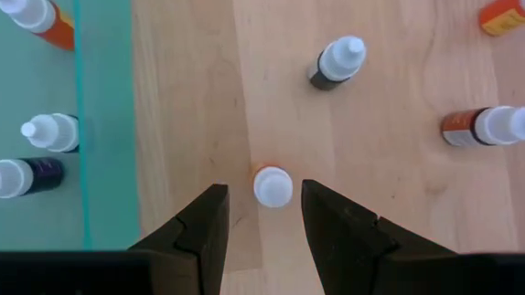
**Question:** If the image is read out row by row starting from the top, is the white-capped bottle at 49,131 reached after the orange bottle at 505,14?
A: yes
B: no
**Answer:** A: yes

**Question:** If a robot mixed up left and right and fetched what it thought was the right one of the orange bottle at 505,14 and the cap at 273,183 in this image, which would it bring, the cap at 273,183 or the orange bottle at 505,14?
A: the cap
B: the orange bottle
**Answer:** A: the cap

**Question:** A curtain drawn across the picture starting from the right side would cover which first, the orange bottle at 505,14 or the cap at 273,183?
A: the cap
B: the orange bottle
**Answer:** B: the orange bottle

